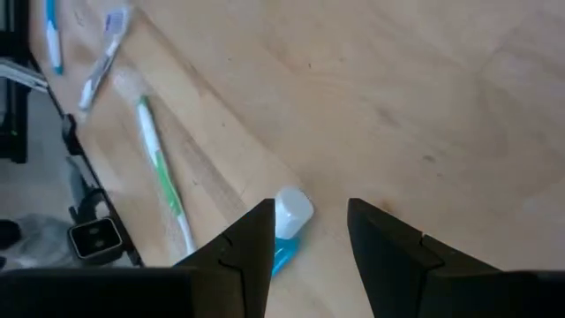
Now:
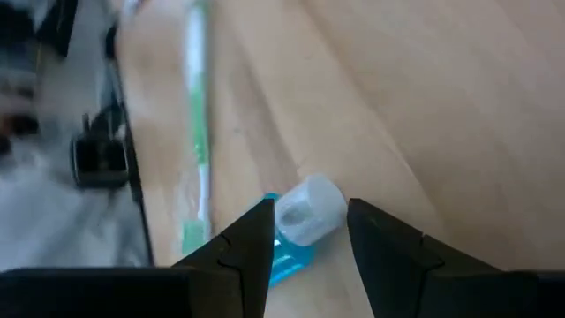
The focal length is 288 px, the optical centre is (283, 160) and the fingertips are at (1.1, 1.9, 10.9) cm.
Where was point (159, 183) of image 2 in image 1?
[150, 240]
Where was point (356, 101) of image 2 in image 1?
[259, 145]
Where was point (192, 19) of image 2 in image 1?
[140, 111]
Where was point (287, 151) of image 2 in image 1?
[232, 188]
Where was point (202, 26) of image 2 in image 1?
[149, 115]
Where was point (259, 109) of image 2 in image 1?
[207, 165]
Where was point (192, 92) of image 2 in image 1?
[157, 165]
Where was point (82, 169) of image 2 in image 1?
[83, 252]
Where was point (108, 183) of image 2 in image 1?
[107, 256]
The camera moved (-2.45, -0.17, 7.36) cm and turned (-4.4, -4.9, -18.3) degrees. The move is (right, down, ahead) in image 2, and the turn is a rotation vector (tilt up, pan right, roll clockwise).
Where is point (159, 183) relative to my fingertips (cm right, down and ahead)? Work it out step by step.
Match in image 1: (150, 240)
Lens distortion: small
Corrected for the turn = (150, 240) rotated by (4.4, 4.9, 18.3) degrees = (166, 175)
Disparity in y = 175 - 183 = -8 px, too small to triangulate
Estimated depth: about 26.2 cm
Right of the camera = (x - centre x) * depth / focal length = (159 - 283) * 26.2 / 288 = -11.3 cm
Down from the camera = (y - centre y) * depth / focal length = (183 - 160) * 26.2 / 288 = 2.1 cm
Offset = (right, down, depth) - fingertips = (-11.3, 2.1, 26.2) - (1.1, 1.9, 10.9) = (-12.4, 0.2, 15.3) cm
Is that point where the fingertips would close? no
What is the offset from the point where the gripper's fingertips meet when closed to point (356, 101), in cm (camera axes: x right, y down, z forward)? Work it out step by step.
Match in image 1: (259, 145)
Lens distortion: small
Corrected for the turn = (259, 145) rotated by (4.4, 4.9, 18.3) degrees = (293, 120)
Disparity in x = 293 - 356 = -63 px
Pixels from centre = 293 - 283 = 10 px
Depth = (focal length * move right - pixels from centre * move ahead) / disparity = (288 * (-2.45) - 10 * 7.36) / (-63) = (-705.6 - 73.6) / (-63) = -779.2 / (-63) = 12.4 cm
Right of the camera = (x - centre x) * depth / focal length = (356 - 283) * 12.4 / 288 = 3.1 cm
Down from the camera = (y - centre y) * depth / focal length = (101 - 160) * 12.4 / 288 = -2.5 cm
Offset = (right, down, depth) - fingertips = (3.1, -2.5, 12.4) - (1.1, 1.9, 10.9) = (2.0, -4.4, 1.5) cm
Is that point where the fingertips would close? no
